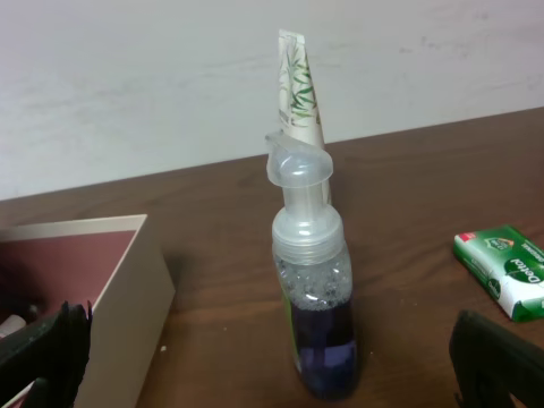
If a rail moved the gripper sideways until it reached the green packet at pixel [537, 290], would it carry the gripper left or right in the camera image?

right

Which side of the green packet at pixel [537, 290] do I nudge, right or left, so it ends up farther from the middle of the image?

left

To turn away from the box at pixel [88, 260], should the wrist camera pan left or right?

right

